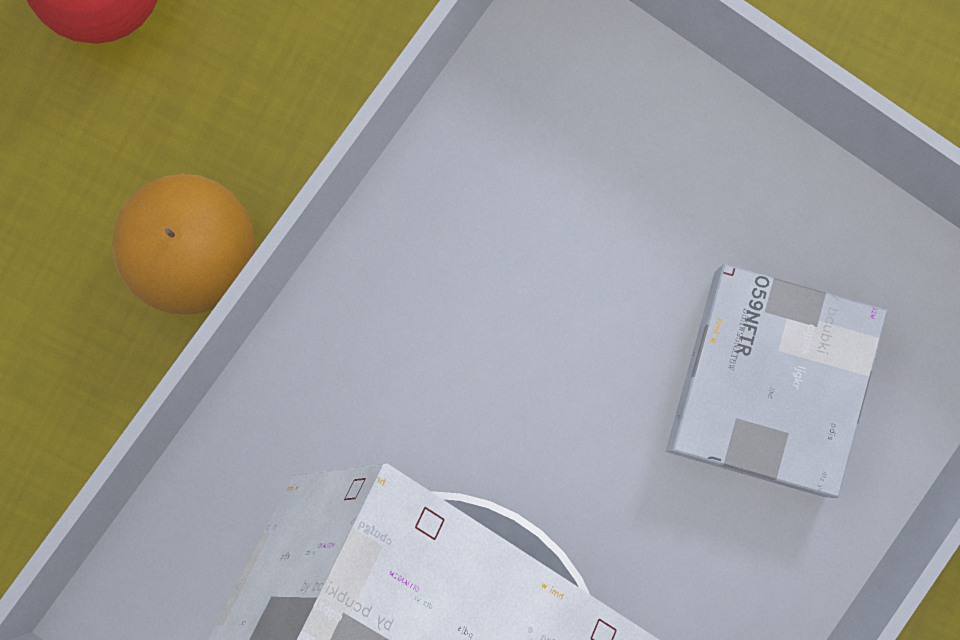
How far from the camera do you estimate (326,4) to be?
750mm

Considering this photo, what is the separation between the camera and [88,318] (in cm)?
73.5

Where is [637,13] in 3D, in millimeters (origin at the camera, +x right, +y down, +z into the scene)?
(72, -141, 746)

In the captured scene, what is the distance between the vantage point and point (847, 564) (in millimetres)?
721

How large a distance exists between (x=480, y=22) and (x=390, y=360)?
16.1cm

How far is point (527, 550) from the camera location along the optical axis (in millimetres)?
698

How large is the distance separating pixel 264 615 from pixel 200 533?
0.544ft

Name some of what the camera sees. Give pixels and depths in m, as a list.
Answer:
- box (777, 381): 0.701 m

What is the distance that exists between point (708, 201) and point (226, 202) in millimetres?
217

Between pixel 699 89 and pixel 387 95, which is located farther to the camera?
pixel 699 89

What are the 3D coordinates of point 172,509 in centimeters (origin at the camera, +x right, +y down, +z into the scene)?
(-13.7, 8.4, 72.3)

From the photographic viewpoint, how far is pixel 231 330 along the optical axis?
0.688m

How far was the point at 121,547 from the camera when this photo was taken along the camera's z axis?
72.2 centimetres

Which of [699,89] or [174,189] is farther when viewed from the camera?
[699,89]

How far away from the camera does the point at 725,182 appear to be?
739mm

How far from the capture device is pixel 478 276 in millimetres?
734

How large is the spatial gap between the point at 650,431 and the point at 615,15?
191 mm
